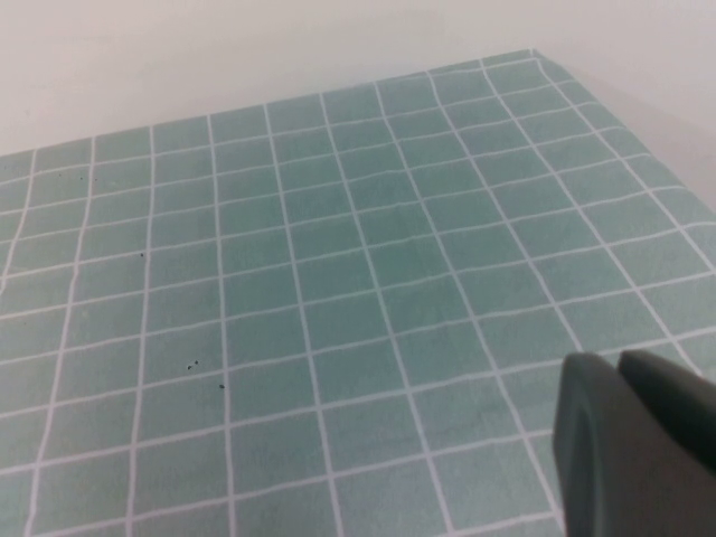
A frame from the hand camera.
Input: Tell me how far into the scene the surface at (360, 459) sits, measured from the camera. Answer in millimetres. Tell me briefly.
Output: 273 mm or so.
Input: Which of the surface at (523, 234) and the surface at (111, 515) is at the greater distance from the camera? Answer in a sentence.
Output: The more distant is the surface at (523, 234).
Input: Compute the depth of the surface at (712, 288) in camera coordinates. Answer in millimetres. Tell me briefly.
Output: Estimated at 333 mm.
